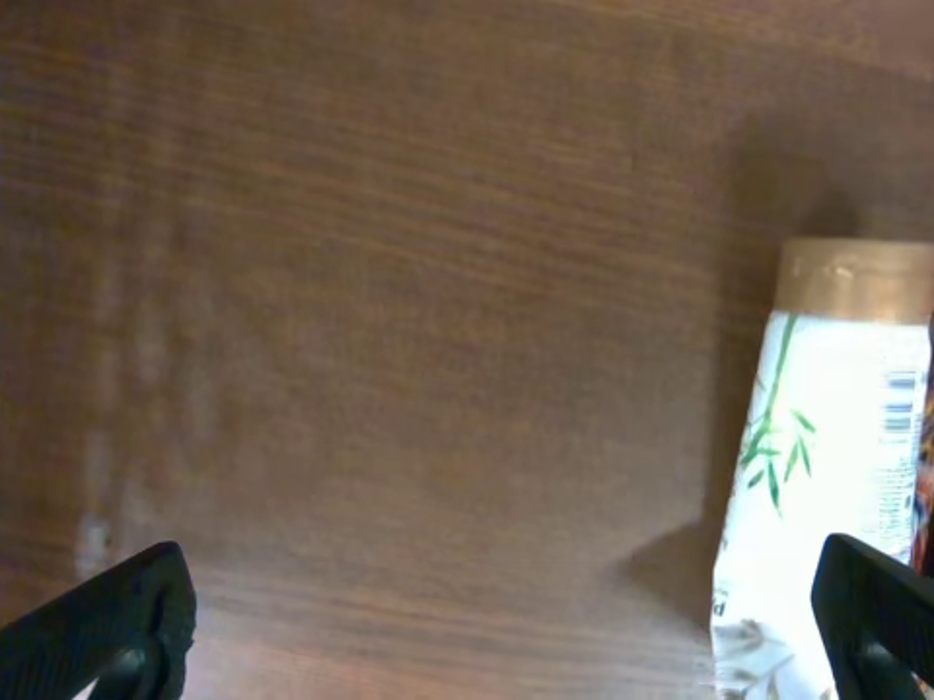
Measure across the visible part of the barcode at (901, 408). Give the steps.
Actual size ≈ 2.2 cm
Edge pixels: (900, 442), (903, 372)
Size in pixels = sqrt((903 - 900)^2 + (442 - 372)^2) = 70 px
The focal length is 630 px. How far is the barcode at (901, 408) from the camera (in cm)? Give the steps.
Depth = focal length * actual size / size in pixels = 630 * 2.2 / 70 = 19.8 cm
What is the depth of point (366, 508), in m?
0.265
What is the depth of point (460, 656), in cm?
27.5
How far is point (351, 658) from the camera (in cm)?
27.7
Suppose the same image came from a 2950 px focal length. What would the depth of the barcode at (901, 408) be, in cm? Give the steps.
Depth = focal length * actual size / size in pixels = 2950 * 2.2 / 70 = 92.7 cm
